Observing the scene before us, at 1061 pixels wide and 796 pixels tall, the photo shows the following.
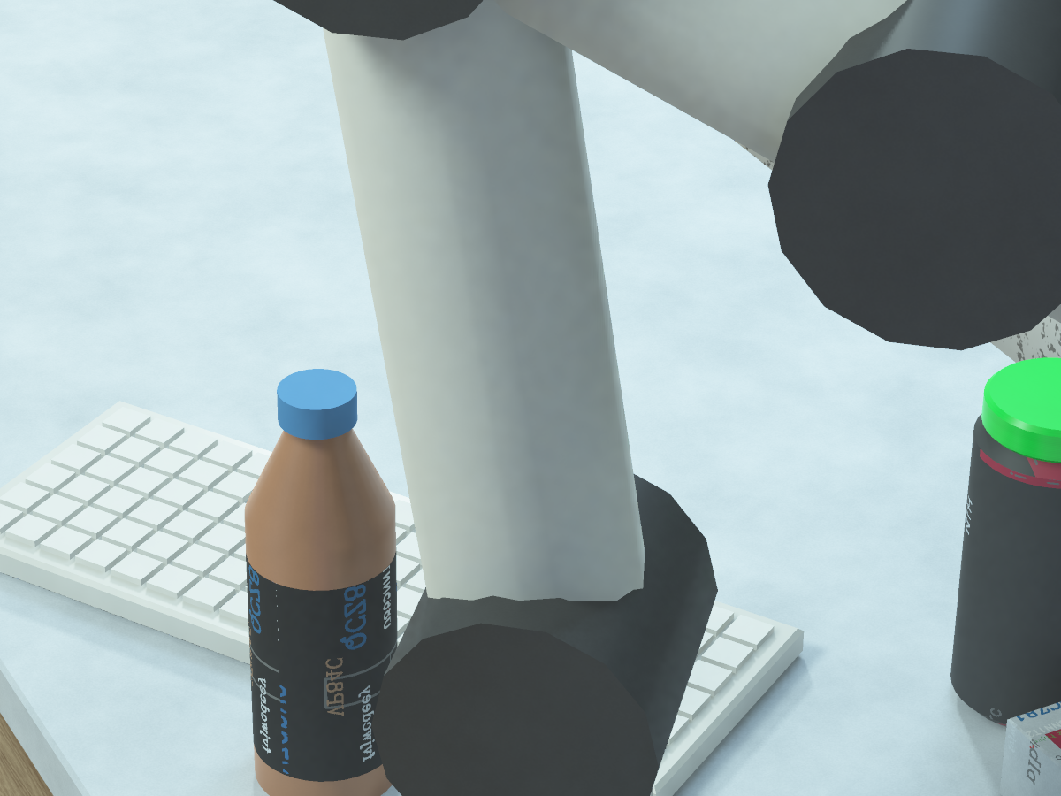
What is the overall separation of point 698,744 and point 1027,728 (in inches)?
5.18

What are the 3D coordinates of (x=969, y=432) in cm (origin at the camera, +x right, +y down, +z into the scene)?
(20.7, 1.6, 154.7)

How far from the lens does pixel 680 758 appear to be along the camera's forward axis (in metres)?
1.307

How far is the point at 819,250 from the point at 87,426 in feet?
2.039

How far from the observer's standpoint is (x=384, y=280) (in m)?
1.042

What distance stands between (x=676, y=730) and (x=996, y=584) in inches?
5.53

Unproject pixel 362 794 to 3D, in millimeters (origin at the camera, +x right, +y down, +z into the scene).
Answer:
(-66, 157, 1299)

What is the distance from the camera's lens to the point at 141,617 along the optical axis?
1401 mm

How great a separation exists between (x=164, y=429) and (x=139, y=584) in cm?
12.2

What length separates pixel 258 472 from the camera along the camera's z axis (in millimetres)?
1479

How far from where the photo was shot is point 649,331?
162.6cm

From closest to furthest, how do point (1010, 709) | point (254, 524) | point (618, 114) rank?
point (254, 524) < point (1010, 709) < point (618, 114)

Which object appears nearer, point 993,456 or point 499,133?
point 499,133

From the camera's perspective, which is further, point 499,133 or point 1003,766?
point 1003,766

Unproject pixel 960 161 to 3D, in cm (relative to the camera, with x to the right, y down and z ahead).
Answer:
(12.4, -6.8, 94.4)

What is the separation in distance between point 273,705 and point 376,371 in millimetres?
339

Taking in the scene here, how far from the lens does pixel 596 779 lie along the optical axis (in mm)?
1092

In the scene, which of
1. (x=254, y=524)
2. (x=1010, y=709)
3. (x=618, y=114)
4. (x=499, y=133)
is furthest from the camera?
(x=618, y=114)

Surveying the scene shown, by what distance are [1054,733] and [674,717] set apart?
238 millimetres

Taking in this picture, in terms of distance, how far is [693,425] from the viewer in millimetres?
1550

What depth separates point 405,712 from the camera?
1.097m

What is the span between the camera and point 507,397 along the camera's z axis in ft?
3.430
